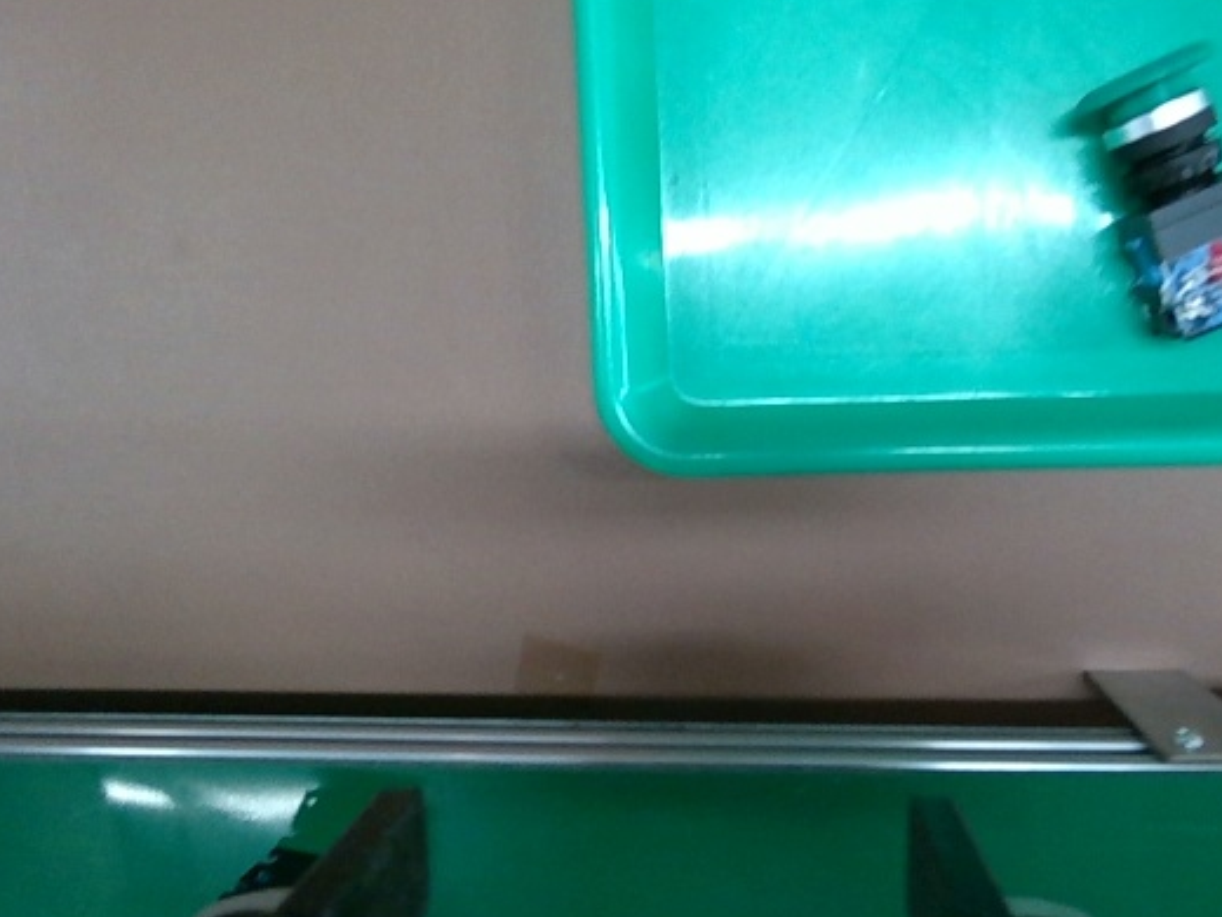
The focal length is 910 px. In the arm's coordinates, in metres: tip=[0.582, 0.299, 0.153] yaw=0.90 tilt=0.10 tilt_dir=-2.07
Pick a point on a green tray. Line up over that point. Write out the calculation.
Green tray: pixel (861, 269)
Spot straight below the gripper: (745, 603)
Offset right in the picture ~ 0.039 m
Offset up in the picture ~ 0.114 m
Picture right, in the arm's axes = (cos(yaw), sin(yaw)) = (cos(0.90), sin(0.90)) = (0.622, 0.783)
Picture up, in the arm's axes = (-sin(yaw), cos(yaw)) = (-0.783, 0.622)
Move = offset right * picture right + offset up * picture up = 0.039 * (0.622, 0.783) + 0.114 * (-0.783, 0.622) = (-0.065, 0.101) m
New position = tip + move = (0.582, 0.299) + (-0.065, 0.101) = (0.517, 0.400) m
Length of the move = sqrt((-0.065)**2 + 0.101**2) = 0.120 m
Lined up before moving (within 0.02 m)? 0.120 >= 0.02, so no
